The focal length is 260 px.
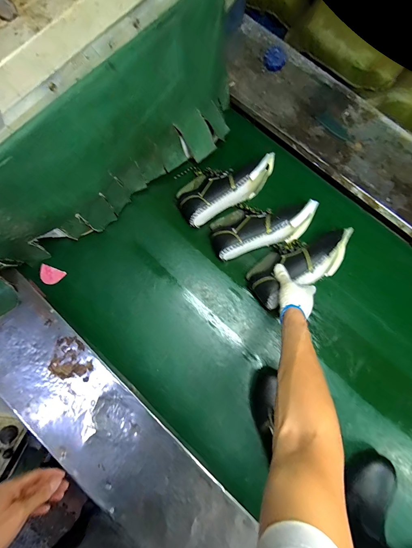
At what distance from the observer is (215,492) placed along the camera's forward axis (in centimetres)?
57.3

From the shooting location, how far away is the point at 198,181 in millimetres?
722

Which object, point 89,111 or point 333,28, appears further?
point 333,28

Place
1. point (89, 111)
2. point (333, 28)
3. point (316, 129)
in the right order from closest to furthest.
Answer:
1. point (89, 111)
2. point (316, 129)
3. point (333, 28)

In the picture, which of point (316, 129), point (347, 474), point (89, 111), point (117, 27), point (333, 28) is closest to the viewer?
point (117, 27)

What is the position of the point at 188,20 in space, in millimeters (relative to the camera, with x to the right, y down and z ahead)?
(-36, -528, 541)

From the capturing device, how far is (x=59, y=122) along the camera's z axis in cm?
49.0

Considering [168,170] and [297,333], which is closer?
[297,333]

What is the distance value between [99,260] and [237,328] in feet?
1.461

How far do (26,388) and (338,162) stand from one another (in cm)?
100.2

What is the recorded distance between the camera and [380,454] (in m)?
0.612

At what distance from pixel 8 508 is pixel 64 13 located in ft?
2.388

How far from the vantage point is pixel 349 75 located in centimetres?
126.7

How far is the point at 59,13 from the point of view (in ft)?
1.287

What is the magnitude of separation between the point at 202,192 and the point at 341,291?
0.465 m

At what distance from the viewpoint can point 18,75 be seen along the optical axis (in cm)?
40.1

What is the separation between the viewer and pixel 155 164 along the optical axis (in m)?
0.713

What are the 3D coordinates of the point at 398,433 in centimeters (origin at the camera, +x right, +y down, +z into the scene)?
(48.3, 40.1, 65.2)

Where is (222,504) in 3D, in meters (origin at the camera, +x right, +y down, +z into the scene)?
(0.035, 0.497, 0.561)

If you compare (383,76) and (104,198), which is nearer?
(104,198)

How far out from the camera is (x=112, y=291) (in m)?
0.741

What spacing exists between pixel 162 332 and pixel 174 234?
0.279 metres

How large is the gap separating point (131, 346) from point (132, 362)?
0.133 ft
